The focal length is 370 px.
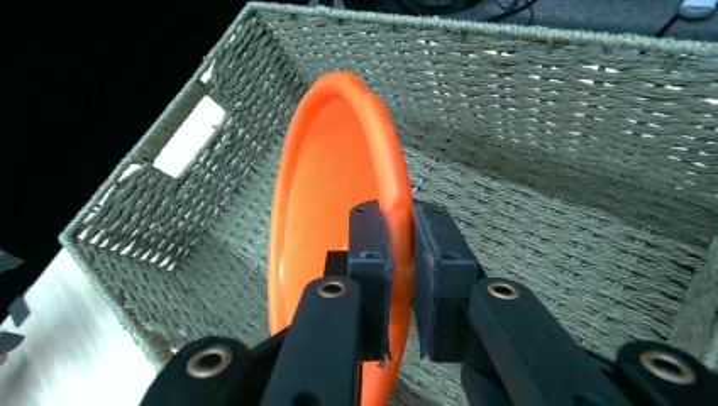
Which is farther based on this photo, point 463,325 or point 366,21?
point 366,21

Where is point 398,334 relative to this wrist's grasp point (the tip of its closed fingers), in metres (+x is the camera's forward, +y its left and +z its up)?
(-0.020, -0.001, -0.026)

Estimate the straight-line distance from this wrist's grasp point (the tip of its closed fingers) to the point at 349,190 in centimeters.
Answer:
8.0

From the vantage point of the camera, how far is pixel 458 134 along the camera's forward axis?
0.317 m

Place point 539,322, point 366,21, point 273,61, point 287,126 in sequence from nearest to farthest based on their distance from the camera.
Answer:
point 539,322, point 366,21, point 273,61, point 287,126

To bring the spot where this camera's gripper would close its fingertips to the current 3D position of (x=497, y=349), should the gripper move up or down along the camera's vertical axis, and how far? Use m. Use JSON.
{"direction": "down", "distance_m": 0.017}

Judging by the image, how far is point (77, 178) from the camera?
1.944 ft

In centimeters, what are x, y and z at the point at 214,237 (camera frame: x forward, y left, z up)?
(38.3, 15.0, -3.6)

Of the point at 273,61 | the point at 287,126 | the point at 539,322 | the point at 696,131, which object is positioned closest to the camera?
the point at 539,322

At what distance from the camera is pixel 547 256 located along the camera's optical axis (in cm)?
25.1

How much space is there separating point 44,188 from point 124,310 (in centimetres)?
48.3

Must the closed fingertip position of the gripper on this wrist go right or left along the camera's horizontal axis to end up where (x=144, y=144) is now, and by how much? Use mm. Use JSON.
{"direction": "left", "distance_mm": 191}

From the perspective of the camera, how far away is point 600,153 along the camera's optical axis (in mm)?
240

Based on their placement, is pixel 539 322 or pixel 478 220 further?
pixel 478 220

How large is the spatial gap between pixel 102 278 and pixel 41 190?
0.438 metres

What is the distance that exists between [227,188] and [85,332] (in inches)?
9.36

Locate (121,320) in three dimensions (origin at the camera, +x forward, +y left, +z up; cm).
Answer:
(22.5, 14.6, -7.3)

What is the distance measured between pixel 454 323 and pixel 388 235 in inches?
0.97

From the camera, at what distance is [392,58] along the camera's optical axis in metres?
0.277

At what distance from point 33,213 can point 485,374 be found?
72.1 cm

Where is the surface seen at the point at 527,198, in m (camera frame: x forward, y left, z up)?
(0.272, -0.125, 0.003)

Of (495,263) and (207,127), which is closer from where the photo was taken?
(495,263)

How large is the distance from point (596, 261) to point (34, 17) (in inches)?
27.30

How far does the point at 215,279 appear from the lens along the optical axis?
0.358 m

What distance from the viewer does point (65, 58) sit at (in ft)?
1.731

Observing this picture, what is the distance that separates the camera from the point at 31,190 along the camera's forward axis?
1.819 ft

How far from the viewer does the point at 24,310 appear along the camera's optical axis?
477 mm
